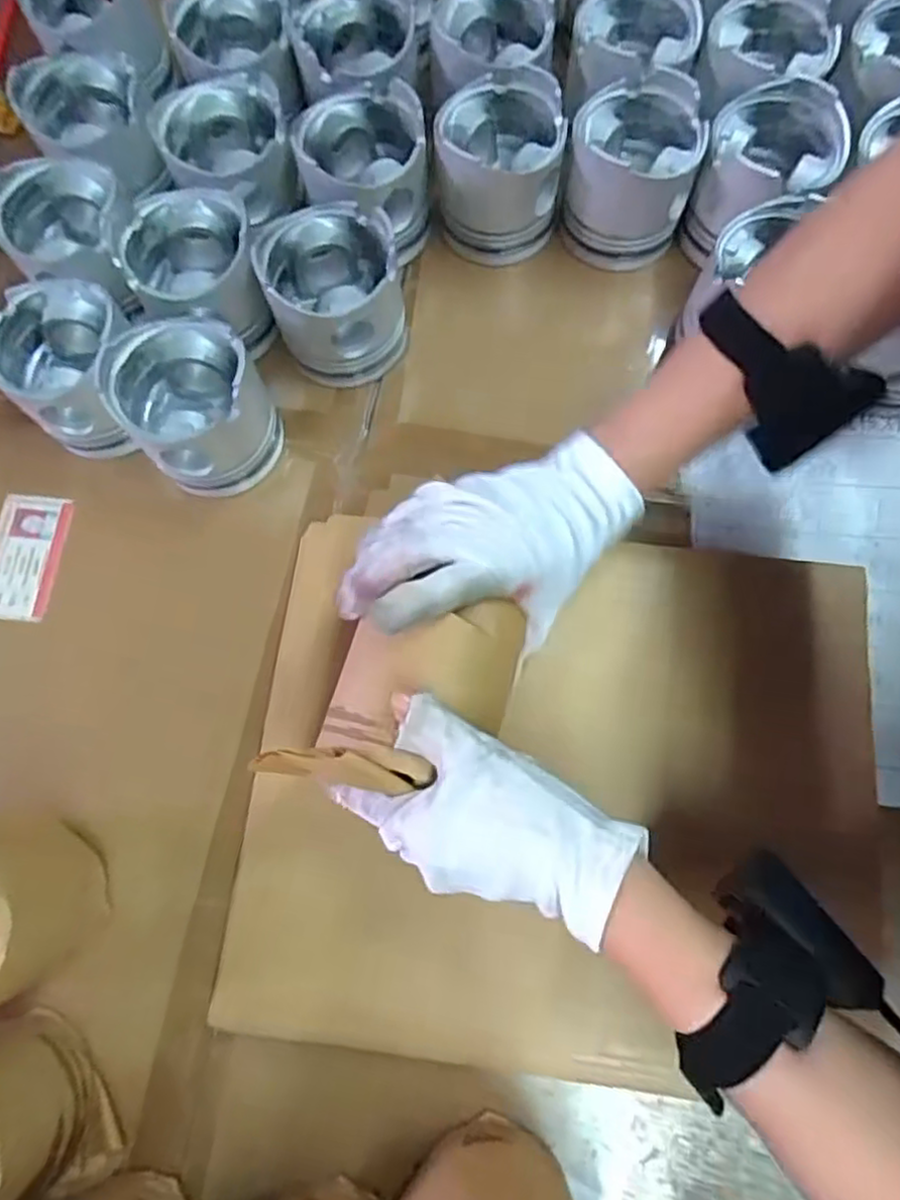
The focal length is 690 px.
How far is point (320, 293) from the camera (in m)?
0.445
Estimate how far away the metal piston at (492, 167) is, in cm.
51.7
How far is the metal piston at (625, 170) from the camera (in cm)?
51.3
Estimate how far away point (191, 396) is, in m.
0.427
